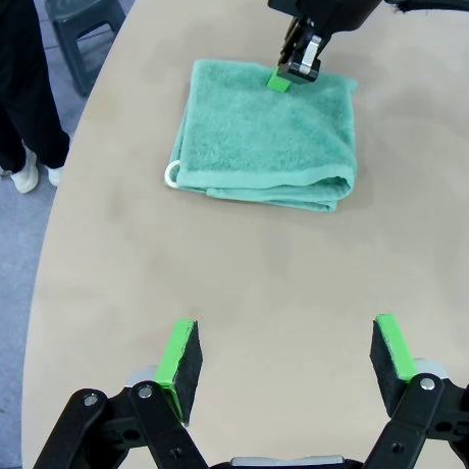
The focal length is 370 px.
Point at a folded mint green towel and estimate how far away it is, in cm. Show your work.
Position in the image: (266, 133)
Opposite edges: (180, 123), (355, 146)
Span in the image = sqrt((355 - 180)**2 + (146 - 123)**2) = 177 px
Physical span ~ 19.7 cm
Depth = focal length * physical span / span in the image = 370 * 19.7 / 177 = 41.2 cm
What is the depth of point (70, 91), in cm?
139.3
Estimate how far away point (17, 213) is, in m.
1.231
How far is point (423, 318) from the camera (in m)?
0.369
